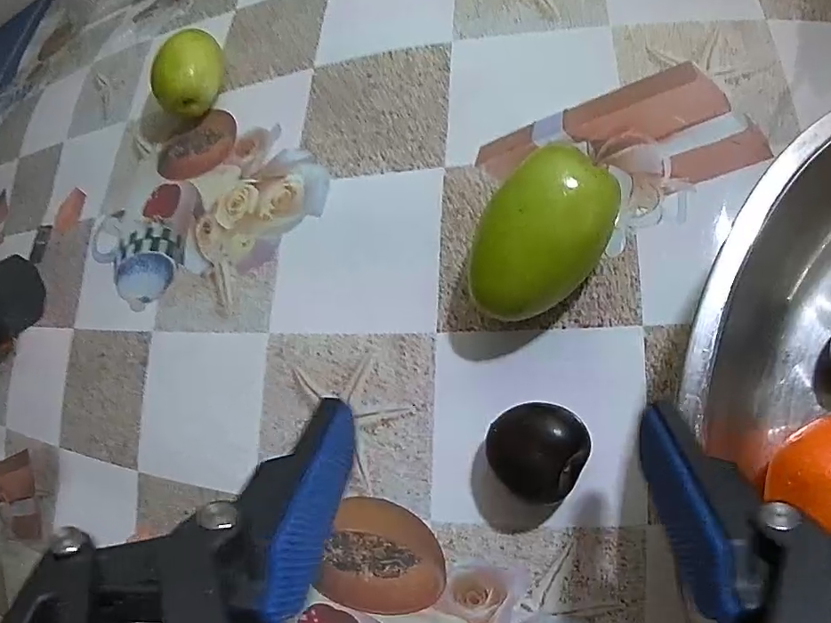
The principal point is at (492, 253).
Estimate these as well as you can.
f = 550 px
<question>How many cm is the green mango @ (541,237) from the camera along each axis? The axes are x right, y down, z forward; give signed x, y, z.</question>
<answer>1.3, -0.9, 14.8</answer>
